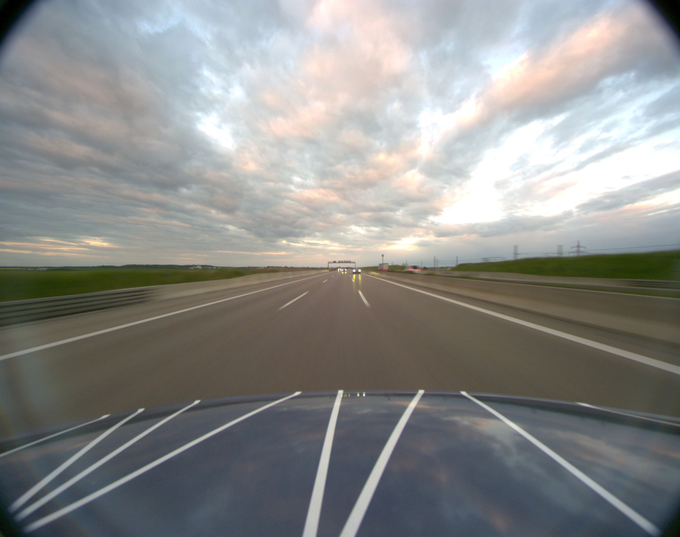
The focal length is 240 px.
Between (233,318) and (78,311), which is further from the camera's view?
(78,311)

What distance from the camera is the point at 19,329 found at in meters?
7.23

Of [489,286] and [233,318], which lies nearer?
[233,318]

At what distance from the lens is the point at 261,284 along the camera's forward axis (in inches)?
1088

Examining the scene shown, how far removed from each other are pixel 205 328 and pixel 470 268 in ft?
192

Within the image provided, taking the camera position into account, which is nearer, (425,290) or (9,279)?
(9,279)

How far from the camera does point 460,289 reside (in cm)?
1214

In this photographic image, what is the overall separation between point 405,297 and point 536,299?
5826 mm

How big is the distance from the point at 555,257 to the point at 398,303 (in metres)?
37.8

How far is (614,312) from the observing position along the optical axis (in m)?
5.14

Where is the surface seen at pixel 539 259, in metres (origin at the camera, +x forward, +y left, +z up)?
(37.41, -31.00, 1.75)

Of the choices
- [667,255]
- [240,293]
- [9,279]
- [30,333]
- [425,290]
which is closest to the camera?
[30,333]

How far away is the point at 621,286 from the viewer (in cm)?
2065

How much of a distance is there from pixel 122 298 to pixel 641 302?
17.3 meters

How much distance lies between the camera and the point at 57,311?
27.3 ft

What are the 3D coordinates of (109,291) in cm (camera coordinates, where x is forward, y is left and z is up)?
(1258, 1222, -108)

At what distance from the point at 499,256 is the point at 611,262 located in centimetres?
2631

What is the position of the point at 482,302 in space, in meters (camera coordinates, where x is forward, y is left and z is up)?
(9.74, -5.77, -1.30)

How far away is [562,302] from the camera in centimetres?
643

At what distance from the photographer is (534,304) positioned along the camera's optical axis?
24.0 ft

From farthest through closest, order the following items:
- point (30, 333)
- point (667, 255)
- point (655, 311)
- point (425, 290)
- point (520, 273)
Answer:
point (520, 273), point (667, 255), point (425, 290), point (30, 333), point (655, 311)

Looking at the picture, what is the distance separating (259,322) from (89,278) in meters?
12.2

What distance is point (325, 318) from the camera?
26.4 ft
